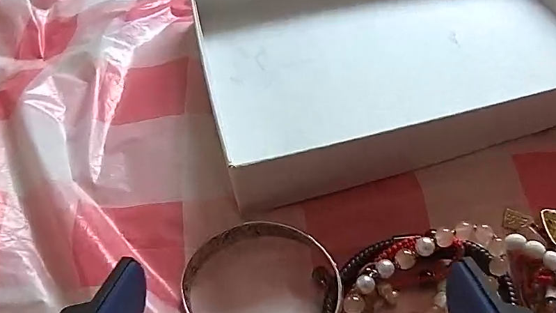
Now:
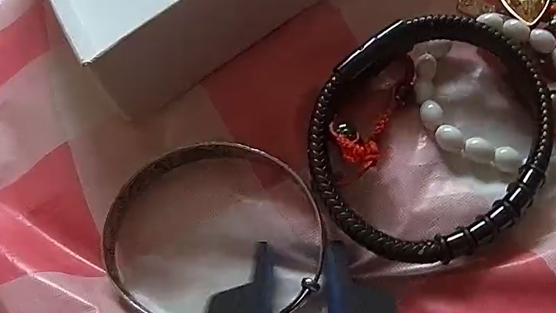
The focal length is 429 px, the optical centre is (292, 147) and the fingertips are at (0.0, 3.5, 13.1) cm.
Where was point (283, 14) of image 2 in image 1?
[378, 174]
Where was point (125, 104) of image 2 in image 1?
[242, 198]
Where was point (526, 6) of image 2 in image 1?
out of view
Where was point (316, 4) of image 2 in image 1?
[404, 173]
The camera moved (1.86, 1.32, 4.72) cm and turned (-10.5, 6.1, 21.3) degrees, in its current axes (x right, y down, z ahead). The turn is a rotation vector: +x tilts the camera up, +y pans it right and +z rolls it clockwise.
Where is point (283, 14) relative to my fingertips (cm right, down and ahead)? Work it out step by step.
Match in image 1: (378, 174)
Lens distortion: small
With the camera's turn undone = (378, 174) rotated by (10.5, -6.1, -21.3) degrees = (322, 72)
Shift in y = 72 − 14 = 58 px
Pixels from centre = 72 − 147 = -75 px
Depth = (focal length × move down − pixels from centre × move ahead) ÷ shift = (429 × 1.32 − (-75) × 4.72) ÷ 58 = (566.28 − (-354)) ÷ 58 = 920.28 ÷ 58 = 15.9 cm
Right of the camera ≈ -0.3 cm
Down from the camera ≈ -5.1 cm
From the fingertips = (right, down, depth) − fingertips = (-0.3, -5.1, 15.9) − (0.0, 3.5, 13.1) = (-0.3, -8.6, 2.8) cm
Is that point where the fingertips would close? no
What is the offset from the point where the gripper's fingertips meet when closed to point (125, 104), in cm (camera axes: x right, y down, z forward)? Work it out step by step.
Match in image 1: (242, 198)
Lens distortion: too large to triangulate
Estimated depth ≈ 13.7 cm
Right of the camera ≈ -5.6 cm
Down from the camera ≈ -1.4 cm
From the fingertips = (right, down, depth) − fingertips = (-5.6, -1.4, 13.7) − (0.0, 3.5, 13.1) = (-5.6, -4.9, 0.6) cm
Is that point where the fingertips would close? no
